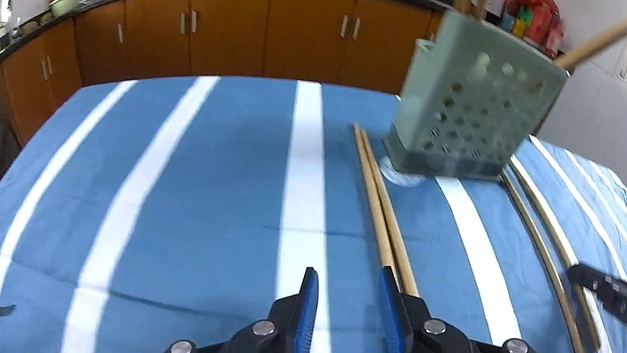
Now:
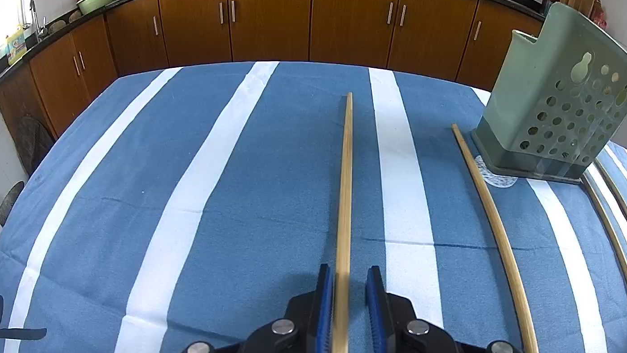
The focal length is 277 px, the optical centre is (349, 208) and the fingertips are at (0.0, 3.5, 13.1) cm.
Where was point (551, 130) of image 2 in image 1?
[455, 130]
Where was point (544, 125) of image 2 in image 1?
[446, 125]
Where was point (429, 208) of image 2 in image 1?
[326, 203]
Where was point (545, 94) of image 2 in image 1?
[441, 96]
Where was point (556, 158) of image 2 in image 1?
[465, 156]
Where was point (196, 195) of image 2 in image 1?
[137, 193]
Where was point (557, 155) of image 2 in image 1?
[466, 154]
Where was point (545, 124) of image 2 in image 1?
[447, 125]
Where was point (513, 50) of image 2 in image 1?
[417, 58]
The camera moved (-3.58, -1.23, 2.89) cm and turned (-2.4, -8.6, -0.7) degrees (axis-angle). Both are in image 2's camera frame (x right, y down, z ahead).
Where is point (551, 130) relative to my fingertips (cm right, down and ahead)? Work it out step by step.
Match in image 1: (455, 130)
Lens distortion: too large to triangulate
Depth by eye ≈ 16.2 cm
Right of the camera ≈ 15.3 cm
Down from the camera ≈ -5.9 cm
From the fingertips = (right, down, depth) − fingertips = (15.3, -5.9, 16.2) − (0.0, 3.5, 13.1) = (15.3, -9.4, 3.1) cm
Between the fingers? no
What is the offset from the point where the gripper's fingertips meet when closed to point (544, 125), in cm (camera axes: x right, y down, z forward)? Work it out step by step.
Match in image 1: (446, 125)
Lens distortion: too large to triangulate
Depth by eye ≈ 15.9 cm
Right of the camera ≈ 14.3 cm
Down from the camera ≈ -6.1 cm
From the fingertips = (right, down, depth) − fingertips = (14.3, -6.1, 15.9) − (0.0, 3.5, 13.1) = (14.3, -9.6, 2.8) cm
Between the fingers? no
